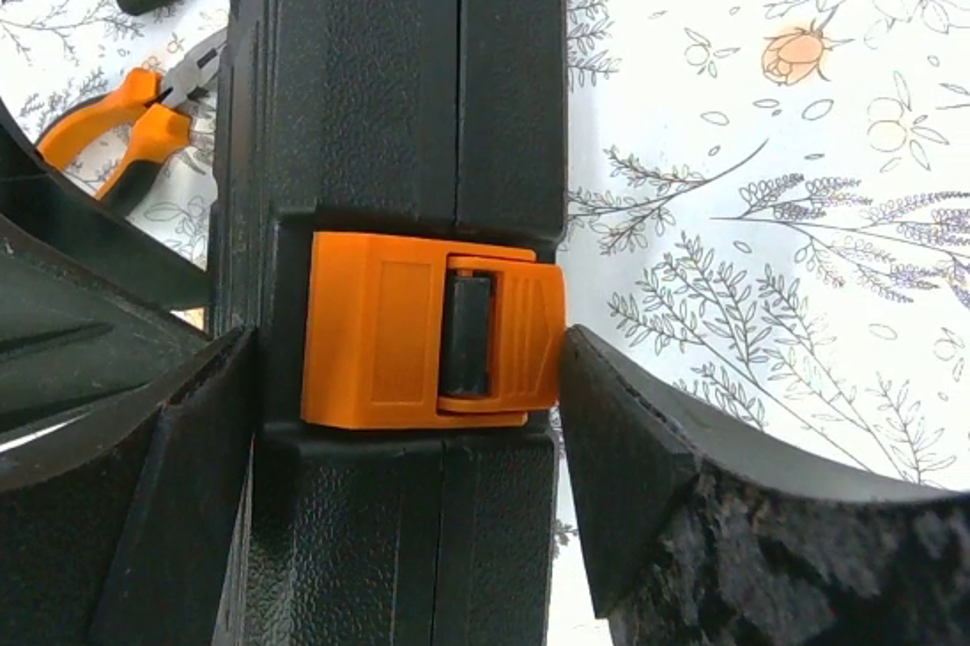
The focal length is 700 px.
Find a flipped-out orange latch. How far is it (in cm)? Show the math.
Location: (432, 333)
Endpoints: (308, 328), (559, 344)
Size in the image = √((559 − 308)² + (344 − 328)²) = 252 px
Physical size ≈ 5.0 cm
Depth = focal length × physical size / size in the image = 700 × 5.0 / 252 = 13.9 cm
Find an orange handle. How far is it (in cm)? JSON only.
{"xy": [62, 142], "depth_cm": 32.0}
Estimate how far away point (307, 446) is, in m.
0.12
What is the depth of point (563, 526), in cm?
24.1
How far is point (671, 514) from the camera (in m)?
0.08
